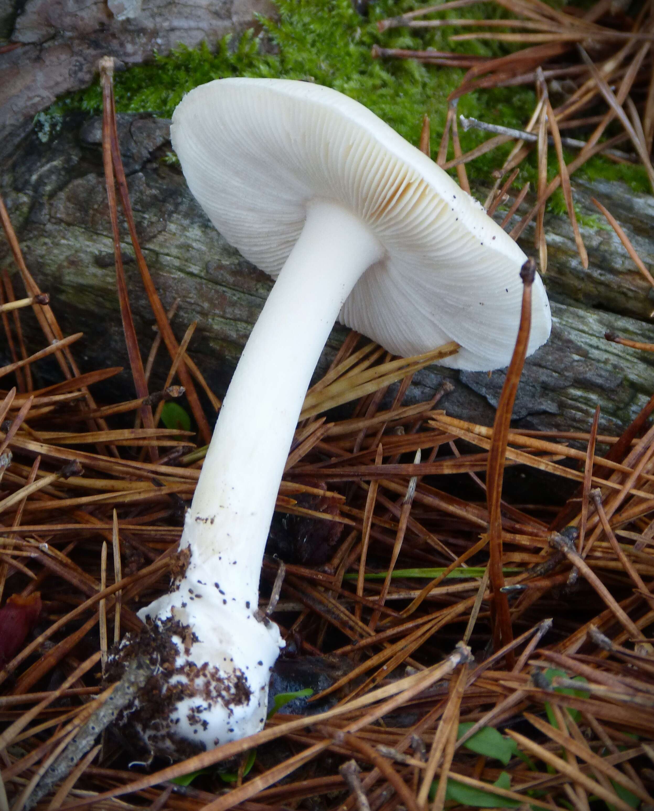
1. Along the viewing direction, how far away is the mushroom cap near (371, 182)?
It's about 13.5cm away.
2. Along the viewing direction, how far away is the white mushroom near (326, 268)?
It's about 15.1cm away.
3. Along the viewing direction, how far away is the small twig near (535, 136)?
It's about 19.2cm away.
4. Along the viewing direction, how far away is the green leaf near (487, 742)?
It's about 11.8cm away.
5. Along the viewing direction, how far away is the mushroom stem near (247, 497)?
It's about 14.2cm away.
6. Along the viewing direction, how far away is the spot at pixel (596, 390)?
It's about 17.1cm away.
